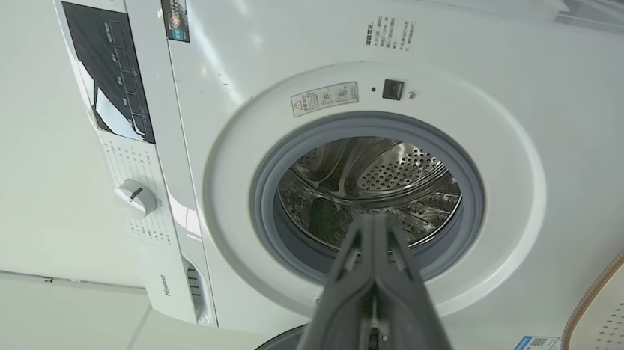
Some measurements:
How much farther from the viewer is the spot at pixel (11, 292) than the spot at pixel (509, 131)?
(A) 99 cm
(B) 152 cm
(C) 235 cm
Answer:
(A) 99 cm
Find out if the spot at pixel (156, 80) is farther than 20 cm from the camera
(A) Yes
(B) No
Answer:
(A) Yes
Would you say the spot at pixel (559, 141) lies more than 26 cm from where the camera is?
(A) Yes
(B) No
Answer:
(A) Yes
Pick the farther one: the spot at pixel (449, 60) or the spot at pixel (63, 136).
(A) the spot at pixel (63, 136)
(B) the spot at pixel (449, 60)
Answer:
(A) the spot at pixel (63, 136)
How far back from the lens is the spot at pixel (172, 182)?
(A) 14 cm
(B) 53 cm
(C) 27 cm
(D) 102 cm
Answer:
(B) 53 cm
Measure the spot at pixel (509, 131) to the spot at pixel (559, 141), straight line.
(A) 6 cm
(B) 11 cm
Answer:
(A) 6 cm
